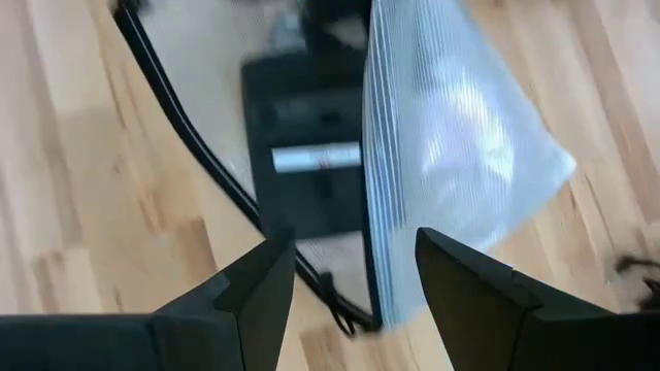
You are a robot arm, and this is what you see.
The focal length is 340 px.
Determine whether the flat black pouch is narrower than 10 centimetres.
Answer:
yep
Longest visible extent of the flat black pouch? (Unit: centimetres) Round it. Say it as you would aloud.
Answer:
fifteen centimetres
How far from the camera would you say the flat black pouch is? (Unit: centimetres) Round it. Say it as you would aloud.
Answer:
twenty-six centimetres
